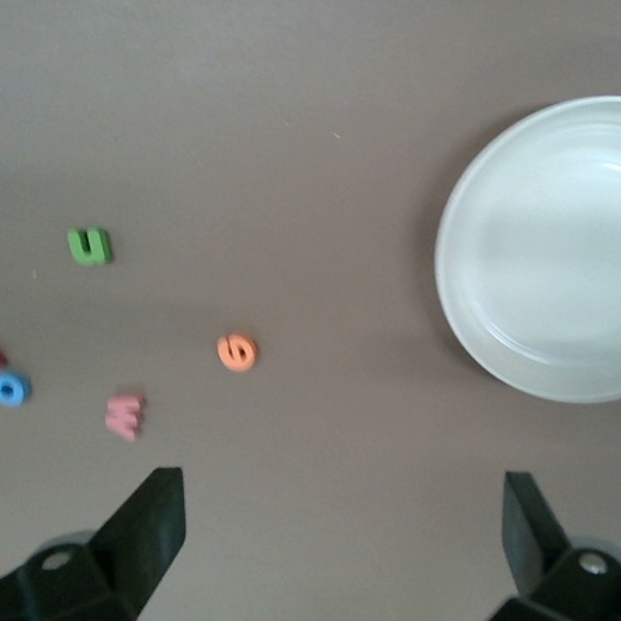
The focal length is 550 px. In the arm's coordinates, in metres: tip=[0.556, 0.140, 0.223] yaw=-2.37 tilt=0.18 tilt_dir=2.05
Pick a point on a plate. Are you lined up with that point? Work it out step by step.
Plate: pixel (597, 255)
Where the gripper would land: (381, 280)
Gap right in the image ≈ 0.145 m
Gap up in the image ≈ 0.019 m
Image right, in the arm's axes = (cos(yaw), sin(yaw)) = (cos(-2.37), sin(-2.37)) = (-0.717, -0.697)
Image up, in the arm's axes = (-sin(yaw), cos(yaw)) = (0.697, -0.717)
Move = gap right × image right + gap up × image up = 0.145 × (-0.717, -0.697) + 0.019 × (0.697, -0.717) = (-0.091, -0.115) m
Target = tip + move = (0.556, 0.140) + (-0.091, -0.115) = (0.465, 0.025) m
Distance to move = √((-0.091)² + (-0.115)²) = 0.147 m
Lined up (within 0.02 m)? 0.147 ≥ 0.02, so no
